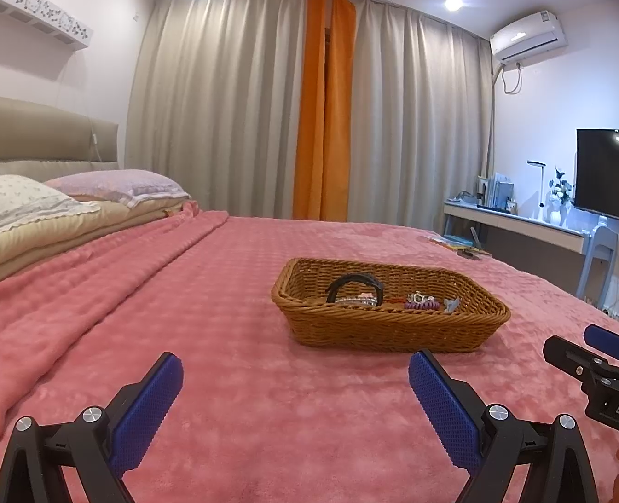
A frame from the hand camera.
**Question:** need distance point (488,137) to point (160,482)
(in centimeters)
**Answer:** 291.0cm

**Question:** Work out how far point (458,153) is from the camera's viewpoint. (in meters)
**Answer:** 2.143m

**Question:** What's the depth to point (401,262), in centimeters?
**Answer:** 72.5cm

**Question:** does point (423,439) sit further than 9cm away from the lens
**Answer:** Yep

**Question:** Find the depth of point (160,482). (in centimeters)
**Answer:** 11.1cm

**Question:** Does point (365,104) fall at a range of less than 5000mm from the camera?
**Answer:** Yep

